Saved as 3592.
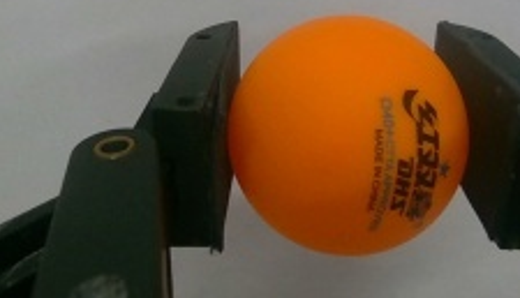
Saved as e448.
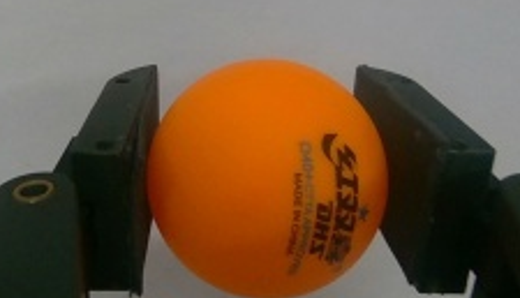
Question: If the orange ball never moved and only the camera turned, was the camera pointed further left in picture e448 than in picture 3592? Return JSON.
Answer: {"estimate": "no"}

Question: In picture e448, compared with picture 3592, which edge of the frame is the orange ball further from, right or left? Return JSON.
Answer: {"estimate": "right"}

